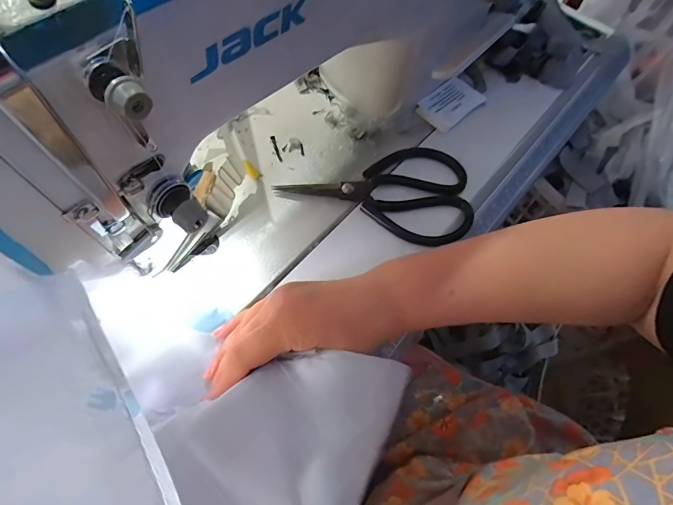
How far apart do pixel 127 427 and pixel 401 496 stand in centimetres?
32.3

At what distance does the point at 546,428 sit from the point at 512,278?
9.80 inches

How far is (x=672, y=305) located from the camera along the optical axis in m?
0.283

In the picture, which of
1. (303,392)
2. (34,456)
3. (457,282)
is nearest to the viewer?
(34,456)

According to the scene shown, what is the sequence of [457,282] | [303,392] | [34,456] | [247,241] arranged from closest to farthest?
[34,456], [303,392], [457,282], [247,241]

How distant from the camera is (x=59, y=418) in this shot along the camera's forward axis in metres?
0.149

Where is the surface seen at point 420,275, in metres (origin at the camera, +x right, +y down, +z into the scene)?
(0.061, 0.017, 0.278)

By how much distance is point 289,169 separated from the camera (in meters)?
0.385

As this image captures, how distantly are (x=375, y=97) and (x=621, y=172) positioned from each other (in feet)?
1.533

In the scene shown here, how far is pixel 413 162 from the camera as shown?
1.309 feet

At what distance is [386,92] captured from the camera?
38.8 centimetres

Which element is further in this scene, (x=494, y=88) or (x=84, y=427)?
(x=494, y=88)

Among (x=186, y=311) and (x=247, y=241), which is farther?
(x=247, y=241)

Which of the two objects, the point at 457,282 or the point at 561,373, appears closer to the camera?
the point at 457,282

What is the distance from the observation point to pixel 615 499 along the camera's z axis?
19.2cm

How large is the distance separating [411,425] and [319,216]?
262 millimetres

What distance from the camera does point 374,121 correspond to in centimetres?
41.0

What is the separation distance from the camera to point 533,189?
1.927 feet

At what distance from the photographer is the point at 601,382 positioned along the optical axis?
2.916 ft

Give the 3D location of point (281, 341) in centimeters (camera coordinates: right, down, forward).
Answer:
(-3.6, 5.8, 24.7)

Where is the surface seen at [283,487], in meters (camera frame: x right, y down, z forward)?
(-0.031, 0.135, 0.218)

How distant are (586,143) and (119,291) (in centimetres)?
64.4

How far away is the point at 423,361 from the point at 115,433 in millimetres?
406
